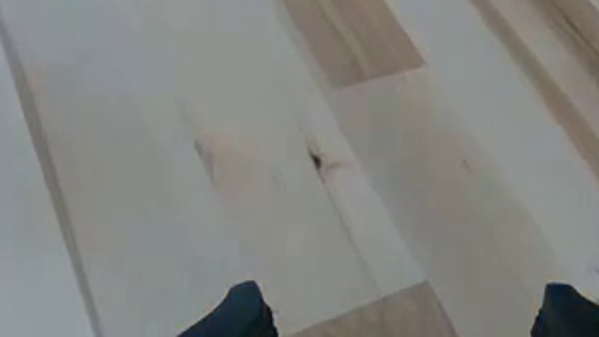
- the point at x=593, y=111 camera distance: 23.3 centimeters.
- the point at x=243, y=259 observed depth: 18.4 centimeters.
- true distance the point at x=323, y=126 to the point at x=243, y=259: 5.5 centimeters.
